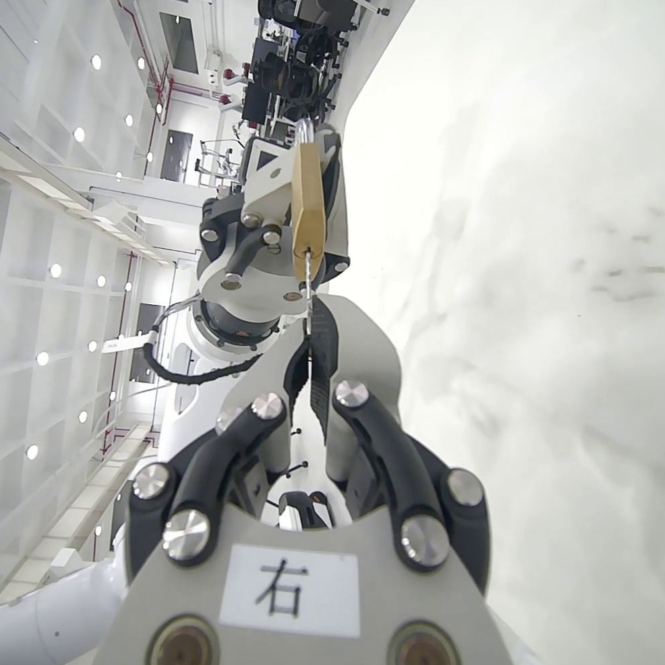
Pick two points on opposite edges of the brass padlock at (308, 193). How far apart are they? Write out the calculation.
True size ≈ 5.4 cm
Opposite edges: (308, 139), (308, 284)
Size in pixels = 284 - 139 = 145 px
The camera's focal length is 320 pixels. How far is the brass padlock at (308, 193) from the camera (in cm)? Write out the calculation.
Distance = focal length · true size / size in pixels = 320 · 5.4 / 145 = 11.9 cm
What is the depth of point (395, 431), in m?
0.08
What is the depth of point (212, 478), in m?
0.07
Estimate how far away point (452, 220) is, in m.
0.27
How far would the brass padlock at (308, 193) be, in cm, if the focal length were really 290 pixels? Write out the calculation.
Distance = focal length · true size / size in pixels = 290 · 5.4 / 145 = 10.8 cm
